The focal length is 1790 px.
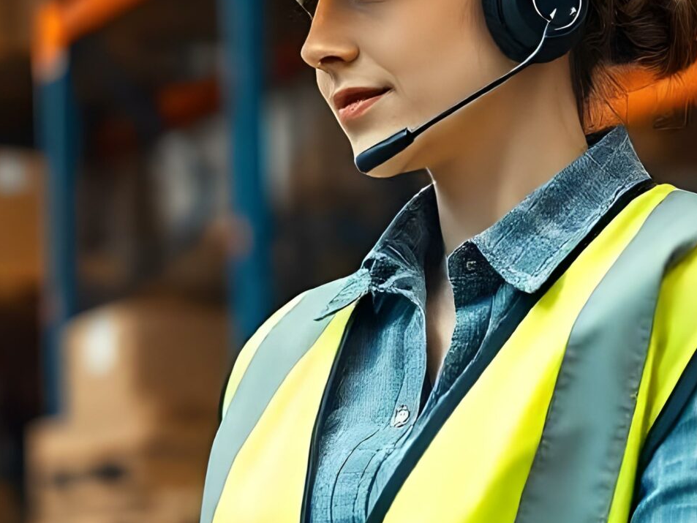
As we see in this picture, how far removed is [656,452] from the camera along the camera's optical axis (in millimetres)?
1199

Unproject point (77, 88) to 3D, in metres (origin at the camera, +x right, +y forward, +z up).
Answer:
(-0.79, 5.21, 0.51)

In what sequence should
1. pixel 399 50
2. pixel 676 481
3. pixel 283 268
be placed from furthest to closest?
pixel 283 268 > pixel 399 50 > pixel 676 481

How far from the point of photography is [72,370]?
14.5ft

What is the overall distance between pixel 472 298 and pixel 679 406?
239 mm

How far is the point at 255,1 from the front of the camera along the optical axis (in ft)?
13.0

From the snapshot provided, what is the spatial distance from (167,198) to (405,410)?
351 centimetres

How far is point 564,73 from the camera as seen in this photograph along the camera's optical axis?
146 centimetres

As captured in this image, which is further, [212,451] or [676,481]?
[212,451]

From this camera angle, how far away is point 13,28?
561 cm

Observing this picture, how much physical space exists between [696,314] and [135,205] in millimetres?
4039

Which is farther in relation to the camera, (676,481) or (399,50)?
(399,50)

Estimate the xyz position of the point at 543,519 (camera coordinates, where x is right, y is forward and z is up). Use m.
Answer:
(0.13, 1.20, -0.17)

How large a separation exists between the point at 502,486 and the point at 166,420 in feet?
9.81

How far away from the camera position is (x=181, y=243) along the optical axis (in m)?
4.71

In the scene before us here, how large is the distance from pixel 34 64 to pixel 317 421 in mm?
4396

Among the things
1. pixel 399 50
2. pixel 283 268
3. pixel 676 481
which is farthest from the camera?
pixel 283 268

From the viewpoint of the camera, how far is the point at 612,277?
1.26 metres

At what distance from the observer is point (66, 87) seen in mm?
4707

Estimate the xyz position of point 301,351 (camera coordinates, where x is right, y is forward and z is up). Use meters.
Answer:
(-0.04, 1.55, -0.08)

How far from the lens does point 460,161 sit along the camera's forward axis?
4.72 ft

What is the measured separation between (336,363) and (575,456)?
0.30 m

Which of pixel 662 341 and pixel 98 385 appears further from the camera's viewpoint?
pixel 98 385
